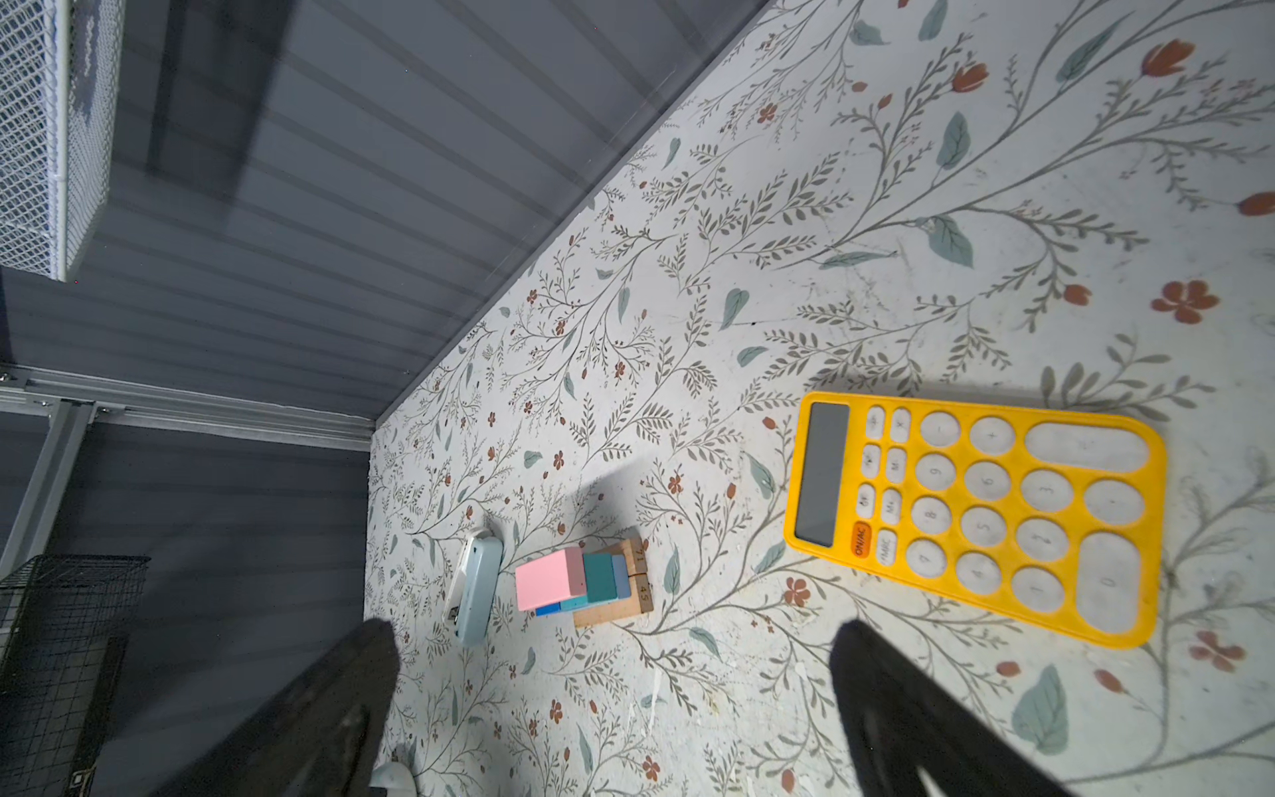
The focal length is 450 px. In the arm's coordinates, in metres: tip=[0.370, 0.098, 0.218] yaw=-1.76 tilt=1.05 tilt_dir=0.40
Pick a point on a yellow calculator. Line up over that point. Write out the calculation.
Yellow calculator: at (1003, 507)
Going straight down, the gripper lands at: (884, 590)
Gap right in the image ≈ 0.059 m
Gap up in the image ≈ 0.035 m
Image right, in the arm's axes = (cos(yaw), sin(yaw)) = (cos(-1.76), sin(-1.76)) = (-0.188, -0.982)
Image up, in the arm's axes = (-sin(yaw), cos(yaw)) = (0.982, -0.188)
Move = gap right · image right + gap up · image up = 0.059 · (-0.188, -0.982) + 0.035 · (0.982, -0.188) = (0.023, -0.065) m
Target = tip + move = (0.370, 0.098) + (0.023, -0.065) = (0.393, 0.033) m
Distance to move = √(0.023² + (-0.065)²) = 0.069 m
Lined up before moving (within 0.02 m)? 0.069 ≥ 0.02, so no
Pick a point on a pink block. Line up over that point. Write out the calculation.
Pink block: at (551, 576)
Going straight down, the gripper lands at: (884, 590)
Gap right in the image ≈ -0.184 m
Gap up in the image ≈ 0.006 m
Image right, in the arm's axes = (cos(yaw), sin(yaw)) = (cos(-1.76), sin(-1.76)) = (-0.188, -0.982)
Image up, in the arm's axes = (-sin(yaw), cos(yaw)) = (0.982, -0.188)
Move = gap right · image right + gap up · image up = -0.184 · (-0.188, -0.982) + 0.006 · (0.982, -0.188) = (0.040, 0.180) m
Target = tip + move = (0.370, 0.098) + (0.040, 0.180) = (0.410, 0.278) m
Distance to move = √(0.040² + 0.180²) = 0.184 m
Lined up before moving (within 0.02 m)? 0.184 ≥ 0.02, so no
